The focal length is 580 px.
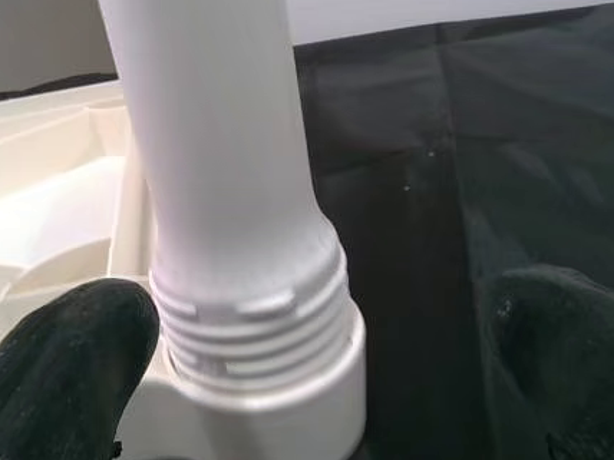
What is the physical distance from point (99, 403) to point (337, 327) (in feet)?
0.318

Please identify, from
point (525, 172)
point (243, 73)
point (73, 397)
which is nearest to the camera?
point (73, 397)

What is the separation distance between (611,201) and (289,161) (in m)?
0.242

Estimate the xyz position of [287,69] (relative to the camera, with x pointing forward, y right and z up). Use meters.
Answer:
(0.133, -0.005, 0.037)

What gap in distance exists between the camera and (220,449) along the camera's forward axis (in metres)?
0.176

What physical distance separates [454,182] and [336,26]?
0.299m

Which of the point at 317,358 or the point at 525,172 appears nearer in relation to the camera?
the point at 317,358

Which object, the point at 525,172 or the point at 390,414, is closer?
the point at 390,414

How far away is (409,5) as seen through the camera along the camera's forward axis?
1.872 ft

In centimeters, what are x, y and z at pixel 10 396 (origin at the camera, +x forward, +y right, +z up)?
(6.1, -3.3, -1.8)

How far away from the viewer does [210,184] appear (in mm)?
131

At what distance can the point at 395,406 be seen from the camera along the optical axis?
0.211 meters

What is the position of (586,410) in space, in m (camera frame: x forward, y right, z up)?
(0.076, 0.036, -0.023)

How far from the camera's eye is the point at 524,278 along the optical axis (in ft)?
0.310

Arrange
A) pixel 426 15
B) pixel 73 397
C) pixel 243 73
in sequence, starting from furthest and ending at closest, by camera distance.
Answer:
pixel 426 15, pixel 243 73, pixel 73 397

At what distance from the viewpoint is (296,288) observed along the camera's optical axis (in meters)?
0.147

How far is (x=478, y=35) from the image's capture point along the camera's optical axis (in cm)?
59.3

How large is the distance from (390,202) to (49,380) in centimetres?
29.0

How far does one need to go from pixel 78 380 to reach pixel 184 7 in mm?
75

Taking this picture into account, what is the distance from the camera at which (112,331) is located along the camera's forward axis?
83 mm

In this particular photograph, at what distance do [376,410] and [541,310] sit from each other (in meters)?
0.135

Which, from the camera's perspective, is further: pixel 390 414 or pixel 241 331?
pixel 390 414

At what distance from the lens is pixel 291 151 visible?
0.139 metres
